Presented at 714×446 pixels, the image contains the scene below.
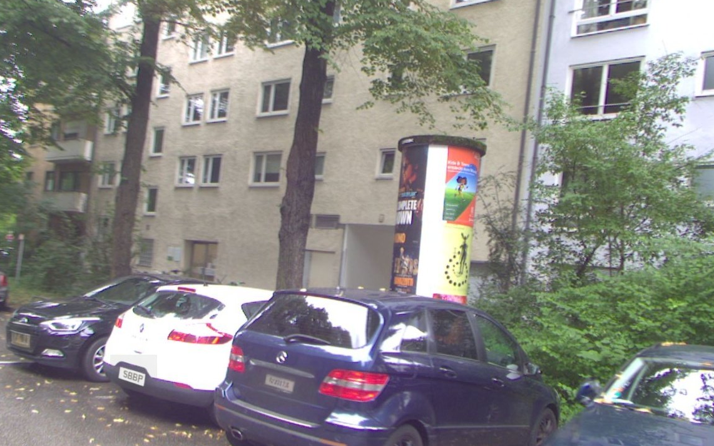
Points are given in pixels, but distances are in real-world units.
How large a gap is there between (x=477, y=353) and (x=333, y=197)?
17.2 meters

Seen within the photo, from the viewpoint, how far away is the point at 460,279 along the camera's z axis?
34.2ft

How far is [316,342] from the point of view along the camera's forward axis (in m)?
4.53

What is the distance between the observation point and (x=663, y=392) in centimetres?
535

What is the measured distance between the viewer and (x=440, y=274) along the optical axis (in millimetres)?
10292

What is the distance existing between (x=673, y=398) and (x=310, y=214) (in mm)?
8036

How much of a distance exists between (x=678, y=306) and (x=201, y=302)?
5504mm

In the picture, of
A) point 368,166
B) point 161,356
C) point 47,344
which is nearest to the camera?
point 161,356

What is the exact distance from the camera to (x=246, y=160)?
25702 mm

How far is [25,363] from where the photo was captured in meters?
8.30

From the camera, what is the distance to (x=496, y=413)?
220 inches

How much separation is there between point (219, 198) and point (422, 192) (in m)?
17.5

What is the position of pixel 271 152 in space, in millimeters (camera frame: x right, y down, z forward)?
(-3457, -2714, 24948)

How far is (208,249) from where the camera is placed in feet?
89.1

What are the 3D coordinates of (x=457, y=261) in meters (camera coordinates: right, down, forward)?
(1.67, 0.62, 10.37)

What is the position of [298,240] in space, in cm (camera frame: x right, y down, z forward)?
(-115, 33, 1212)

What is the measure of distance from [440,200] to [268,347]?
6081mm

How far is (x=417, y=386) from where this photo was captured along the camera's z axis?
4553 millimetres

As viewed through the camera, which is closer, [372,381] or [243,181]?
[372,381]

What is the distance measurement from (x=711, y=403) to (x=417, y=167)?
612 cm

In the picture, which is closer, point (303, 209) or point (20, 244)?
point (303, 209)

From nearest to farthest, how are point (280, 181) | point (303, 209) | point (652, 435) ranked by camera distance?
point (652, 435)
point (303, 209)
point (280, 181)
